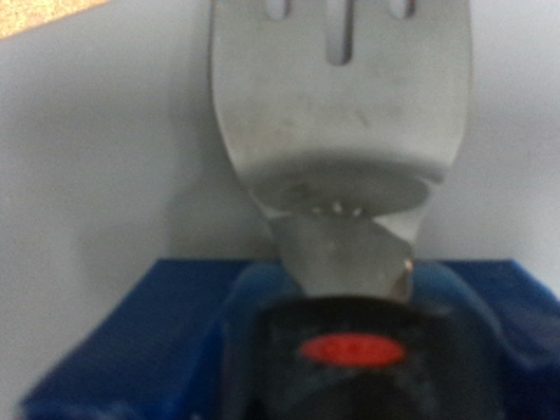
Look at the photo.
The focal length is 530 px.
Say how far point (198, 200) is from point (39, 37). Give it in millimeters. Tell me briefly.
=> Close to 40 mm.
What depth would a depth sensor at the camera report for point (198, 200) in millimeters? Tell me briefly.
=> Depth: 93 mm.
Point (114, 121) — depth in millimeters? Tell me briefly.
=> Close to 92 mm.
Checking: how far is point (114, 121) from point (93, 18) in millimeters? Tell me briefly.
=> Looks like 19 mm.
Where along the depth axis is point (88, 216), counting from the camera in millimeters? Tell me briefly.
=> It's 91 mm away.
